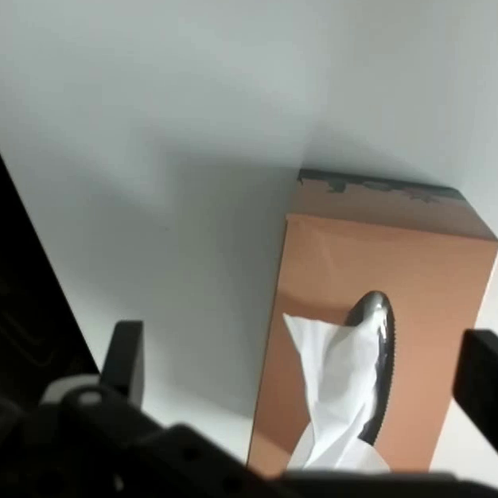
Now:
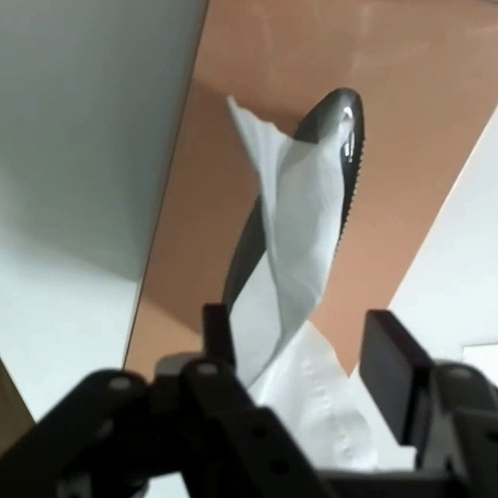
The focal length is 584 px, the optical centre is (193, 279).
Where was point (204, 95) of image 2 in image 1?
[285, 299]
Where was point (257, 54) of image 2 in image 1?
[318, 274]
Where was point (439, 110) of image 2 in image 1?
[445, 300]
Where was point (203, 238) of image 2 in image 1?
[295, 388]
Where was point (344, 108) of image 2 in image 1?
[376, 303]
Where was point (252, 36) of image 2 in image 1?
[314, 264]
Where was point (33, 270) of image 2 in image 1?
[177, 412]
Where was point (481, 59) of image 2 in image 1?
[466, 269]
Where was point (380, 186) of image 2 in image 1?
[415, 350]
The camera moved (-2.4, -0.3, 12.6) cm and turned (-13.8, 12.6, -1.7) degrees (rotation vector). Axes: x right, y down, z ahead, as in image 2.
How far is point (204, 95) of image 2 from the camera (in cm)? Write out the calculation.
In image 1: (285, 299)
Lens distortion: small
With the camera's turn undone = (285, 299) rotated by (13.8, -12.6, 1.7) degrees = (157, 157)
Parallax in y = 157 - 95 = 62 px
Pixels from centre = 157 - 279 = -122 px
Depth = (focal length * move down - pixels from centre * move ahead) / parallax = (584 * (-0.3) - (-122) * 12.6) / 62 = (-175.2 - (-1537.2)) / 62 = 1362 / 62 = 22.0 cm
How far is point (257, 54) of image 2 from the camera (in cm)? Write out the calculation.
In image 1: (318, 274)
Lens distortion: small
With the camera's turn undone = (318, 274) rotated by (13.8, -12.6, 1.7) degrees = (191, 133)
Parallax in y = 133 - 54 = 79 px
Pixels from centre = 133 - 279 = -146 px
Depth = (focal length * move down - pixels from centre * move ahead) / parallax = (584 * (-0.3) - (-146) * 12.6) / 79 = (-175.2 - (-1839.6)) / 79 = 1664.4 / 79 = 21.1 cm
